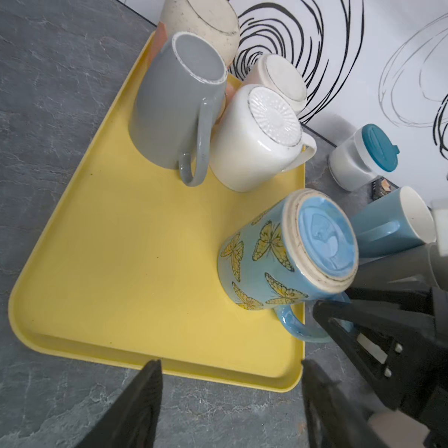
[request] If a reach ended at the blue butterfly mug at (x=288, y=260) instead of the light blue mug at (x=392, y=226), which way must the arm go to fix it, left or right?
[reply] right
[request] If the light blue mug at (x=392, y=226) and the blue butterfly mug at (x=288, y=260) were towed in a line straight toward the camera, would the blue butterfly mug at (x=288, y=260) be in front?
[reply] yes
[request] A pointer held at the light blue mug at (x=392, y=226) should indicate the blue butterfly mug at (x=288, y=260). Which way in the image does it aim horizontally, right or left?
[reply] left
[request] If depth keying removed only the more distant of the light blue mug at (x=392, y=226) and the blue butterfly mug at (x=288, y=260), would the blue butterfly mug at (x=288, y=260) disappear from the picture?
[reply] no
